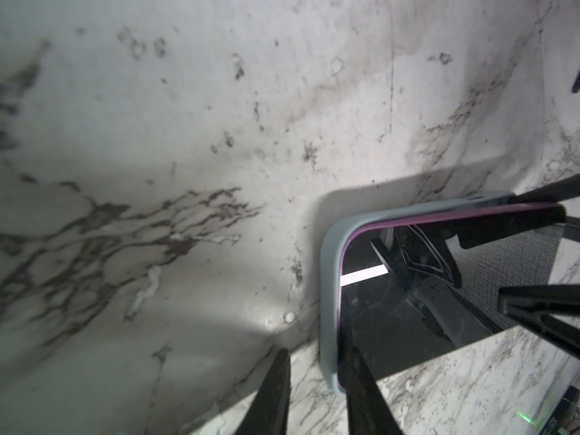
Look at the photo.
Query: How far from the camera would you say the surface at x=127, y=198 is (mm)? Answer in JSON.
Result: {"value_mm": 69}
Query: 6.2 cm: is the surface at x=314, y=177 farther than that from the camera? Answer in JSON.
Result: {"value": true}
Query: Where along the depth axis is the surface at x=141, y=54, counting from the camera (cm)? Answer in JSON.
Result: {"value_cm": 6.6}
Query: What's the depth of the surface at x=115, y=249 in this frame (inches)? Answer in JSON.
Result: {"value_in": 2.7}
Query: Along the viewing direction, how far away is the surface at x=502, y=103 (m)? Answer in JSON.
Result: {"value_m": 0.135}
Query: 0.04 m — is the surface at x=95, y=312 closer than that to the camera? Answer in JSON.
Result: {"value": false}
